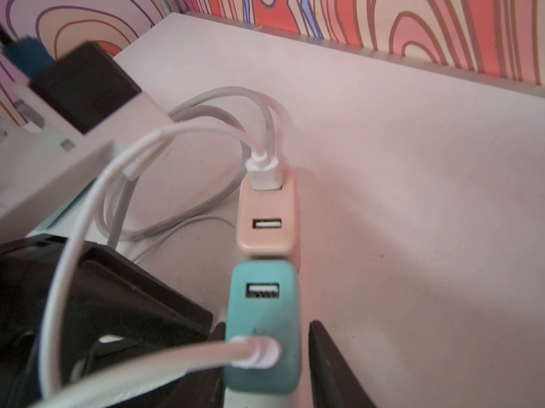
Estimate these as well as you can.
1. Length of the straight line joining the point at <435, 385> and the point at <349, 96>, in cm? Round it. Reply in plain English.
As the crow flies, the point at <435, 385> to the point at <349, 96> is 21 cm.
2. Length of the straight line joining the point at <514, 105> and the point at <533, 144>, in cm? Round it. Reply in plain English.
As the crow flies, the point at <514, 105> to the point at <533, 144> is 4 cm.
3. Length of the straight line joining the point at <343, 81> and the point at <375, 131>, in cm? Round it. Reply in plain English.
As the crow flies, the point at <343, 81> to the point at <375, 131> is 7 cm.
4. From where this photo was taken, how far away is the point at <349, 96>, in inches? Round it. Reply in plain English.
From the lens, the point at <349, 96> is about 9 in away.
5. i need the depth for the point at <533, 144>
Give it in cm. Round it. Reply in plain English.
The point at <533, 144> lies at roughly 16 cm from the camera.
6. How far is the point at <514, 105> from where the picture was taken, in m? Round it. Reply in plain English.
Measured from the camera, the point at <514, 105> is 0.18 m away.
